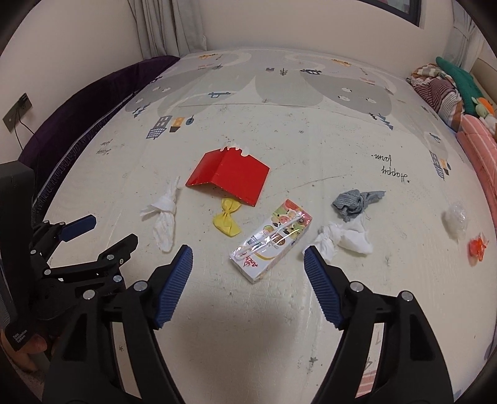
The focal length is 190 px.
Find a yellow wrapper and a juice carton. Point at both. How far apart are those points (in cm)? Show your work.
Yellow wrapper: pixel (227, 218), depth ≈ 30.5 cm
Juice carton: pixel (270, 241), depth ≈ 25.0 cm
Offset across the image ≈ 6.9 cm
Depth offset = 30.5 − 25.0 = 5.5 cm
Total distance = √(offset across the image² + depth offset²) = √(6.9² + 5.5²) = 8.8 cm
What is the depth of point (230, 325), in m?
0.224
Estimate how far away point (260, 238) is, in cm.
25.3
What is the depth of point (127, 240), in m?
0.152
